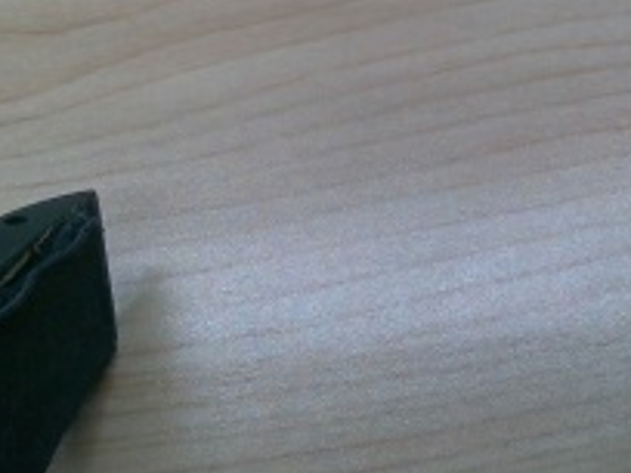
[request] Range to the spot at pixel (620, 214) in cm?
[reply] 11.1 cm
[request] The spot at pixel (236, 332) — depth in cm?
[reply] 10.9 cm
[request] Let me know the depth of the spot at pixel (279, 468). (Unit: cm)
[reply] 10.1 cm
